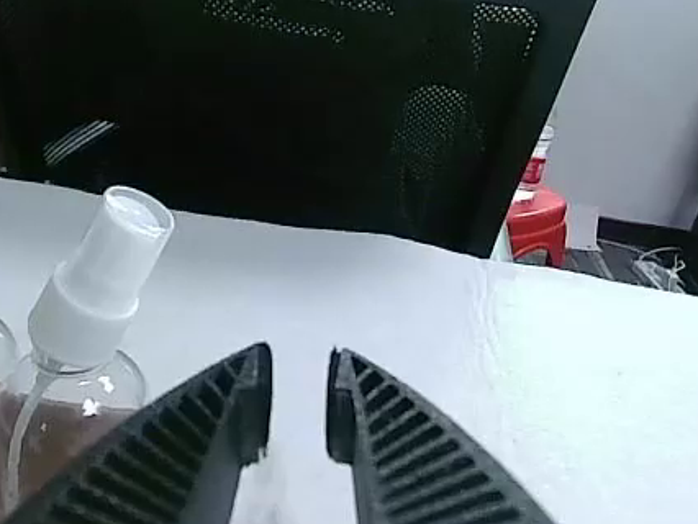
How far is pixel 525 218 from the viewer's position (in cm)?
136.9

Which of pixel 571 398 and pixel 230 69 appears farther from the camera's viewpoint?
pixel 230 69

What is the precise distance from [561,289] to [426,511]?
1.320 feet

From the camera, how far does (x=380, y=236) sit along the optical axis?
0.495 metres

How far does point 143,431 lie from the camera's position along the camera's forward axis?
10.6 centimetres

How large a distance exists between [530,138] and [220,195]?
24.7cm

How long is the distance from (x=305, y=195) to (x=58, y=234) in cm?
21.3

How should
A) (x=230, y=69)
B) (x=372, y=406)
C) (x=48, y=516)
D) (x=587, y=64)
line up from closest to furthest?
(x=48, y=516) → (x=372, y=406) → (x=230, y=69) → (x=587, y=64)

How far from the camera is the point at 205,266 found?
1.419ft

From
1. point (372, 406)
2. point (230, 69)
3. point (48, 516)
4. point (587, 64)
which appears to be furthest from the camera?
point (587, 64)

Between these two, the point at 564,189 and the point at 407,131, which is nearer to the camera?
the point at 407,131

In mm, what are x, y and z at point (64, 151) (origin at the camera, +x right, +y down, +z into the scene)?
(-238, -93, 610)

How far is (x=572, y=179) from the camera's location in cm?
214.3

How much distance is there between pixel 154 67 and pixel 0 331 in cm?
35.3

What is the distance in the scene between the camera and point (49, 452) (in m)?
0.202

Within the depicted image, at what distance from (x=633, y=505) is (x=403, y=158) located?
1.042 ft

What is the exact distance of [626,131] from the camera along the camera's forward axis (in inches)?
81.90

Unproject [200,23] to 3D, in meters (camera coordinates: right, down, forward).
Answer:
(-0.100, -0.160, 0.492)

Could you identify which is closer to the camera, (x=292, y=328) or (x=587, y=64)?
(x=292, y=328)

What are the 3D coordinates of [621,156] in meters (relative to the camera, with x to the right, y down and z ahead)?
(0.765, -0.297, 2.110)

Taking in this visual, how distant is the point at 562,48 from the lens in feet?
1.595

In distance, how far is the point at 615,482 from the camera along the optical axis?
12.98 inches

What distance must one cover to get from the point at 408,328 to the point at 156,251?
24.6 centimetres
